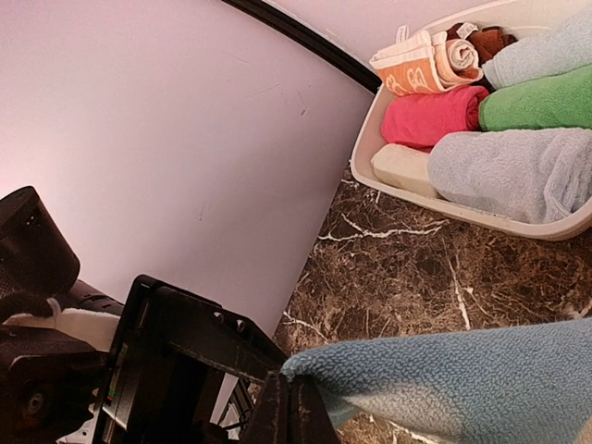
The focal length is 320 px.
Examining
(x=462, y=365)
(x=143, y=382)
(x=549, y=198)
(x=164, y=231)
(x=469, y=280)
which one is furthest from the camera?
(x=164, y=231)

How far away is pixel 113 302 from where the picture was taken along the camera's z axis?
17.2cm

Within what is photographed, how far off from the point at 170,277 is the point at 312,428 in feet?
1.824

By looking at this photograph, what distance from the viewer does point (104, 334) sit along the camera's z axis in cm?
13.8

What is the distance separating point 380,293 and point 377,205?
5.67 inches

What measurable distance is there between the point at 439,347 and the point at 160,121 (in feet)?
1.847

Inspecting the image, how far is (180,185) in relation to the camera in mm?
552

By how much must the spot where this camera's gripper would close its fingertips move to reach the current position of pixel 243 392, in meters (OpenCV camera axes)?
(-0.093, 0.308, 0.509)

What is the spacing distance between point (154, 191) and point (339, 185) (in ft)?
1.141

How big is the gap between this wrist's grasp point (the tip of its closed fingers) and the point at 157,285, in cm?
7.6

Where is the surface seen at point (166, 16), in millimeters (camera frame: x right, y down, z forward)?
(-232, -398, 492)

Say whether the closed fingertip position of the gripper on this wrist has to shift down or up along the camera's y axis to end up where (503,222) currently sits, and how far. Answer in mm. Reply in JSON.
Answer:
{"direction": "up", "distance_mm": 52}

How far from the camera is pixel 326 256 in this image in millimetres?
554

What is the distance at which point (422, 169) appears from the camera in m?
0.332

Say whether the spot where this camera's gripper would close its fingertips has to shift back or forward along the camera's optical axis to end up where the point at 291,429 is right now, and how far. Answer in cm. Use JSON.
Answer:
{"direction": "back", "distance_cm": 2.9}

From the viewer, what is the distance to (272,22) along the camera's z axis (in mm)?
554

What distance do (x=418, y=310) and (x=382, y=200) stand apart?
0.196 m

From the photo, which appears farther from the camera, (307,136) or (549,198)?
(307,136)

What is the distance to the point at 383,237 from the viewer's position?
0.441 meters

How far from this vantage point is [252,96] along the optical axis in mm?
578

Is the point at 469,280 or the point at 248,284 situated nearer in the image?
the point at 469,280

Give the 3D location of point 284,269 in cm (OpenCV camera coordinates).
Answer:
(-0.6, 9.6, 64.8)

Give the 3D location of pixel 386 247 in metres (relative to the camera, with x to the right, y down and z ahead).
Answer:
(0.139, 0.035, 0.429)

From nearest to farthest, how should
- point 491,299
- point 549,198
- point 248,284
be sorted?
point 549,198 → point 491,299 → point 248,284

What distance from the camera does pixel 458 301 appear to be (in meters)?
0.294

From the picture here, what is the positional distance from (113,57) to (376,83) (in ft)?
1.807

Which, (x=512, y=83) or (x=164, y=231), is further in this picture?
(x=164, y=231)
